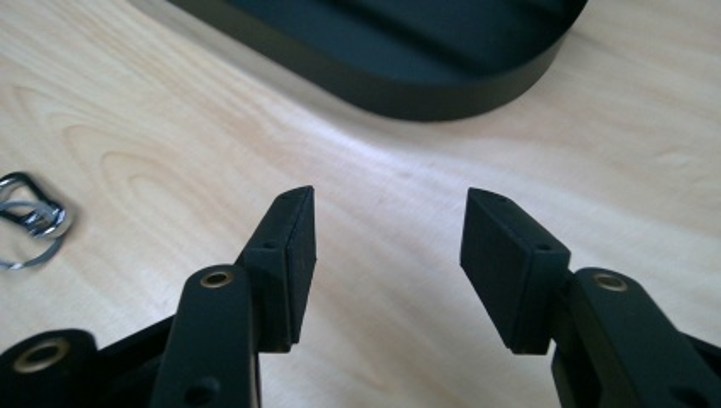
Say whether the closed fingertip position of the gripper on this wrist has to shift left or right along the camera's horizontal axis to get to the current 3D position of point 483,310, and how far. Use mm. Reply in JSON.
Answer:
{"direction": "right", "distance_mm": 41}

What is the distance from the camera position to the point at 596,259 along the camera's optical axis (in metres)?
0.15

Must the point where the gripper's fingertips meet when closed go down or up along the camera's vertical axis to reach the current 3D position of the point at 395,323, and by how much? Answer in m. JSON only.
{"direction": "down", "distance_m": 0.042}

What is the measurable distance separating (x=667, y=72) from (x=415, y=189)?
5.60 inches

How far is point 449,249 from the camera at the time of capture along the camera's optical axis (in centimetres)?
15.7

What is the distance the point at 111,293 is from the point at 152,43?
0.14 meters

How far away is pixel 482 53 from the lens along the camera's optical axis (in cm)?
19.1

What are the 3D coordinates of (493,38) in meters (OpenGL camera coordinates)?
(0.071, 0.087, -0.194)

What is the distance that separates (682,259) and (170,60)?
0.864 ft

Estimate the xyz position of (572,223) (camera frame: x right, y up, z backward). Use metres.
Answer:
(0.092, -0.009, -0.159)

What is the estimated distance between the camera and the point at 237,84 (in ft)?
0.64

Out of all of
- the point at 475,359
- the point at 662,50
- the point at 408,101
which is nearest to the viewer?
the point at 475,359

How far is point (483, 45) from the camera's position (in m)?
0.19

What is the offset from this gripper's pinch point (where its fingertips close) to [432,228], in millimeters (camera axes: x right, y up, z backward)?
(23, -4, -49)

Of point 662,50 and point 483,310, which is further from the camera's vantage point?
point 662,50

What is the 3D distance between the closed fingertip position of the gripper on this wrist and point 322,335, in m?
0.06

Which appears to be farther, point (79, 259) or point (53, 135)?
point (53, 135)

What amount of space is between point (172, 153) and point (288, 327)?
0.14 m

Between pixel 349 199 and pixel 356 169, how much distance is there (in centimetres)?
1.6

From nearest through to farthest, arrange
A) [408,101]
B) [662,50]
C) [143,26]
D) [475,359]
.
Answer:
1. [475,359]
2. [408,101]
3. [662,50]
4. [143,26]

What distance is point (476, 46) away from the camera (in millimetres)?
193

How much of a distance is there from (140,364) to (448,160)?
0.14 meters

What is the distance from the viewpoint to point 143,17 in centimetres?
21.5

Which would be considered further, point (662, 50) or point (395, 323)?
point (662, 50)

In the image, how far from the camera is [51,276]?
16.3 centimetres

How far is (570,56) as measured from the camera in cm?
19.0

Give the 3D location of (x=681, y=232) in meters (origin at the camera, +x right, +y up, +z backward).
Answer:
(0.136, -0.012, -0.155)
